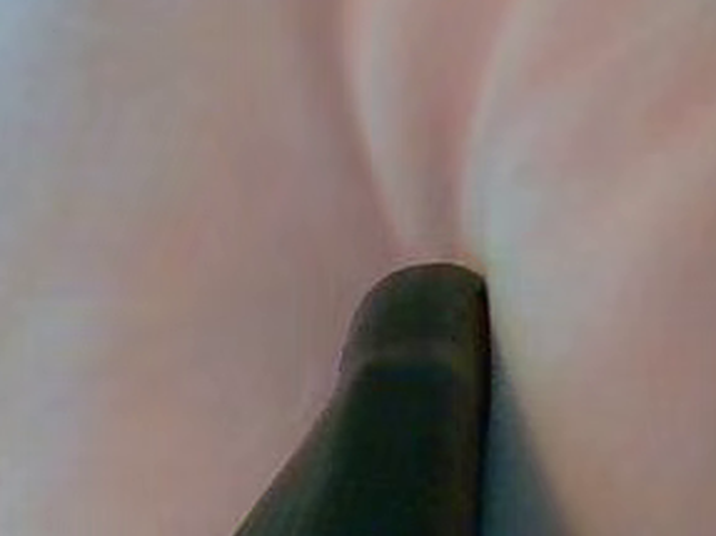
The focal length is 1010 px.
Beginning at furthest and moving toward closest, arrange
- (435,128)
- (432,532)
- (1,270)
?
(1,270), (435,128), (432,532)

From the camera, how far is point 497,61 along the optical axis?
94 mm

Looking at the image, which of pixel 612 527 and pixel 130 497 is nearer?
pixel 612 527

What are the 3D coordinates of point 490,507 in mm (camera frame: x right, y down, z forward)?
(9, 17, 73)

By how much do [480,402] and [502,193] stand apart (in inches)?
0.83

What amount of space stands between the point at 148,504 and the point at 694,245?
0.198 feet

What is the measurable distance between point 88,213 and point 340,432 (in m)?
0.057

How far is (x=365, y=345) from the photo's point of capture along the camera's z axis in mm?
81

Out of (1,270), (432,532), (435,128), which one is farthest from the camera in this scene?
(1,270)

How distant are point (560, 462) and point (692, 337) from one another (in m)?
0.013

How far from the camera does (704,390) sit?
0.066m

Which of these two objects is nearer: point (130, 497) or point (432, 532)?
point (432, 532)

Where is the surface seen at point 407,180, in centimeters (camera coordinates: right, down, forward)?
(0.5, -0.9, 10.3)

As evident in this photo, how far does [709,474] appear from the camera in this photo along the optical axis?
6.5cm

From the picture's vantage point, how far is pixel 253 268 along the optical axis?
0.358ft

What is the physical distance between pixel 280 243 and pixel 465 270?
1.12 inches

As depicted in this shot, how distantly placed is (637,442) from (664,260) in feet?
0.043

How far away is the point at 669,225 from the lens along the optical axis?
2.80 inches

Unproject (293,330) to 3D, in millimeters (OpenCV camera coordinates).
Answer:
(-6, 6, 107)

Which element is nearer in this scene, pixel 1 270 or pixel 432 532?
pixel 432 532

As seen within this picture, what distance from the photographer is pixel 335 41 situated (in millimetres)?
110

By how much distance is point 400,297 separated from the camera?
84 mm

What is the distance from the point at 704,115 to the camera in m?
0.074
